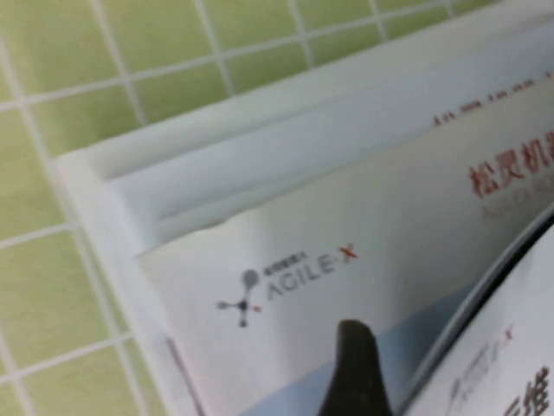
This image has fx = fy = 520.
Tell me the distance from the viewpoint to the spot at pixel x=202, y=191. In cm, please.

18.7 cm or so.

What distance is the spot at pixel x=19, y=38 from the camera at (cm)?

20.9 cm or so.

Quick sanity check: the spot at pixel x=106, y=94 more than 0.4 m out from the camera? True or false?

False.

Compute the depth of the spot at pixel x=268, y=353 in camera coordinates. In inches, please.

Approximately 7.0 in.

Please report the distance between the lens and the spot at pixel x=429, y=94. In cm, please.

It's 21.7 cm away.

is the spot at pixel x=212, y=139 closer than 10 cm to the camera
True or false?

False.

